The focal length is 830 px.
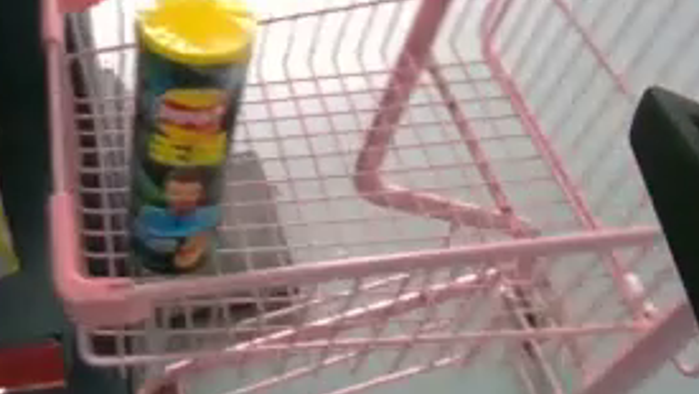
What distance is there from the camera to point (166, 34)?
1.454 ft

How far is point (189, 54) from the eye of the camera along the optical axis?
0.438m

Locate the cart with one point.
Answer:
[453, 197]

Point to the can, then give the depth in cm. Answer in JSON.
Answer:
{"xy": [186, 125], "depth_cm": 48.0}

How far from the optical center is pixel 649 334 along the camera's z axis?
0.551m

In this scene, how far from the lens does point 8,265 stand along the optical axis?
68.8cm

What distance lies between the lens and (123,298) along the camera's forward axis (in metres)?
0.444

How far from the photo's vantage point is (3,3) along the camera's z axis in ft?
2.427

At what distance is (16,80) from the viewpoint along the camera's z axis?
0.793 m
